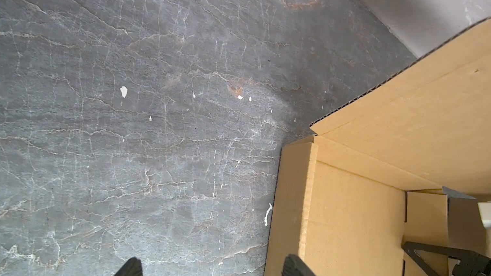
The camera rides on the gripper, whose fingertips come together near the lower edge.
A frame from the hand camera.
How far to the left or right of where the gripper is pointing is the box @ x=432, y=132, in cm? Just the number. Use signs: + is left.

-20.6

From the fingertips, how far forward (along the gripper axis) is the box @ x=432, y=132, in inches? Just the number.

4.8

